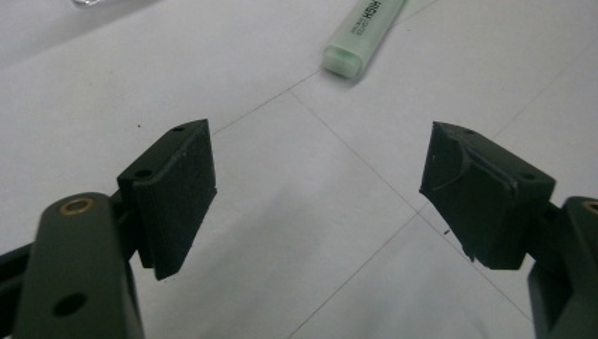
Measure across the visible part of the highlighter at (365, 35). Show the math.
Physical size ≈ 2.6 cm
Edges: (343, 21), (380, 44)
Size in pixels = sqrt((380 - 343)^2 + (44 - 21)^2) = 44 px
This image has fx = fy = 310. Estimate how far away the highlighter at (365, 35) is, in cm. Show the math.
Distance = focal length * physical size / size in pixels = 310 * 2.6 / 44 = 18.3 cm
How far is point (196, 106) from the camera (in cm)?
16.1
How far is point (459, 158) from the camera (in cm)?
8.7
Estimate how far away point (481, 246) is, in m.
0.080
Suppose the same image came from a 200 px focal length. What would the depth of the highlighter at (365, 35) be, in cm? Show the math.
Distance = focal length * physical size / size in pixels = 200 * 2.6 / 44 = 11.8 cm
